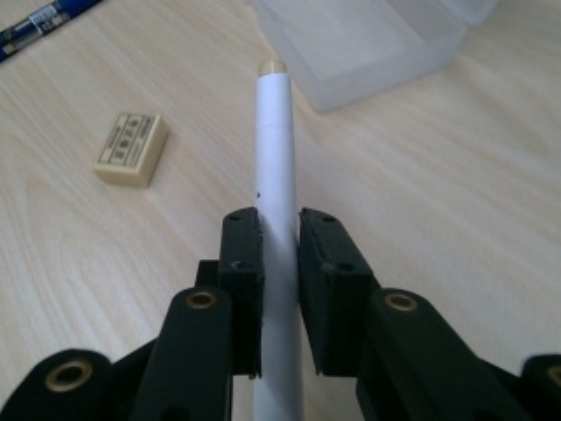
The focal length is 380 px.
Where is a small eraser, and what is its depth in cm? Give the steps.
Position in the image: (125, 164)
Edges: (117, 184), (144, 115)
Size in the image = √((144 - 117)² + (184 - 115)²) = 74 px
Physical size ≈ 3.3 cm
Distance from the camera = focal length × physical size / size in the image = 380 × 3.3 / 74 = 16.9 cm
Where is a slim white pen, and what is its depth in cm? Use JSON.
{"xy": [277, 392], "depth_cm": 8.2}
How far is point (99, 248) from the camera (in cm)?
15.7
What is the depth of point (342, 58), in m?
0.188
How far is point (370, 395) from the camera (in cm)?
6.6
